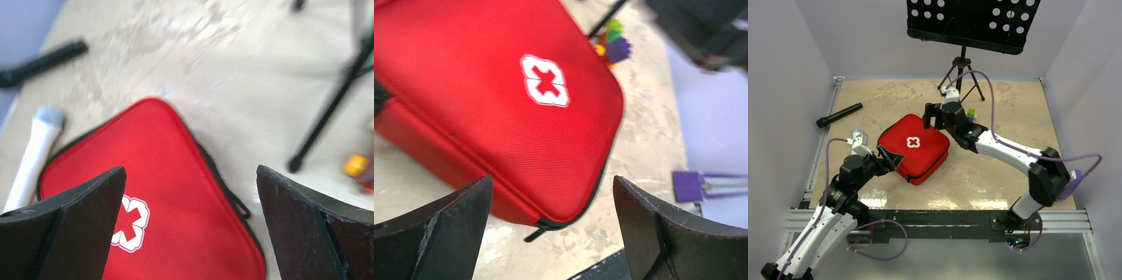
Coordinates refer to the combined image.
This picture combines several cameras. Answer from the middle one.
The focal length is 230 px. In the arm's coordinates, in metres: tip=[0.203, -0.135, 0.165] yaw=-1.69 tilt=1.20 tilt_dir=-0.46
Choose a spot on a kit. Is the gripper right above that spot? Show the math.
Kit: pixel (490, 88)
Going straight down, the gripper lands at: (504, 183)
Gap right in the image ≈ -0.020 m
Gap up in the image ≈ 0.081 m
Image right, in the arm's axes = (cos(yaw), sin(yaw)) = (cos(-1.69), sin(-1.69)) = (-0.119, -0.993)
Image up, in the arm's axes = (-sin(yaw), cos(yaw)) = (0.993, -0.119)
Move = gap right × image right + gap up × image up = -0.020 × (-0.119, -0.993) + 0.081 × (0.993, -0.119) = (0.083, 0.010) m
Target = tip + move = (0.203, -0.135) + (0.083, 0.010) = (0.286, -0.125) m
Distance to move = √(0.083² + 0.010²) = 0.084 m
Lined up (within 0.02 m)? 0.084 ≥ 0.02, so no
